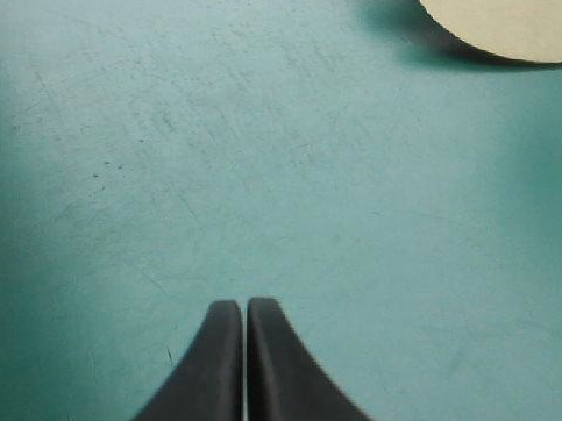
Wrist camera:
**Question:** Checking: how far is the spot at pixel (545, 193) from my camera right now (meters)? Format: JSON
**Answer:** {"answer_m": 0.371}

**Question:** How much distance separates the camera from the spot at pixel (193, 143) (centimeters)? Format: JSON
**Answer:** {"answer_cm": 39.1}

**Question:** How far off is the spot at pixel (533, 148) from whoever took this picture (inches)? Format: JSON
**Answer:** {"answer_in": 15.6}

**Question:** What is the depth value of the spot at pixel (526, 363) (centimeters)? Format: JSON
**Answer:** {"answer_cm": 29.8}

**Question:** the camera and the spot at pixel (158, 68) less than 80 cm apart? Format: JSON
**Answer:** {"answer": true}

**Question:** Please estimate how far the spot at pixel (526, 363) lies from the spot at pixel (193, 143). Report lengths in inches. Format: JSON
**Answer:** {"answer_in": 9.3}

